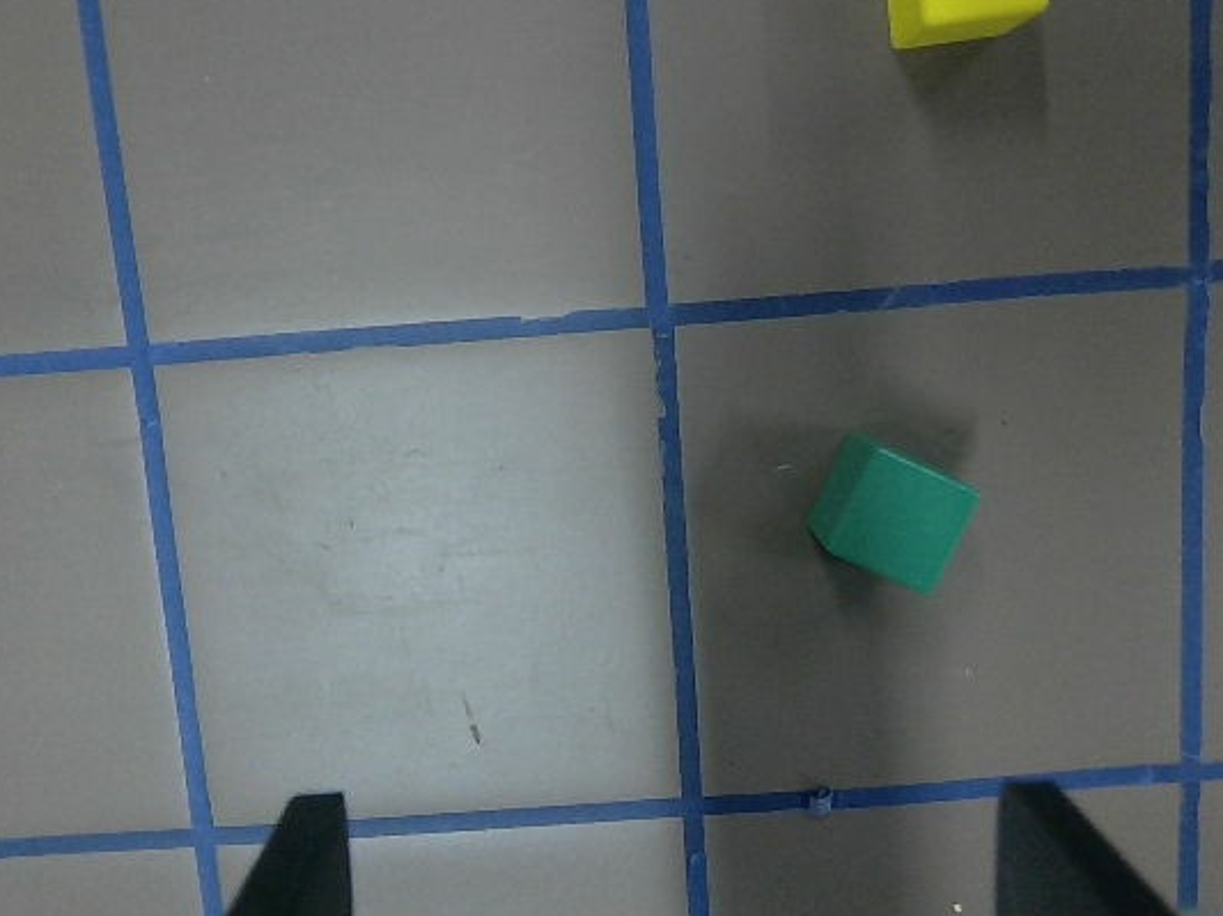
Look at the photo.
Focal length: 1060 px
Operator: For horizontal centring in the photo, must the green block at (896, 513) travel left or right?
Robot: left
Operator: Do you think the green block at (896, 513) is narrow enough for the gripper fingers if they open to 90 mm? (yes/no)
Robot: Yes
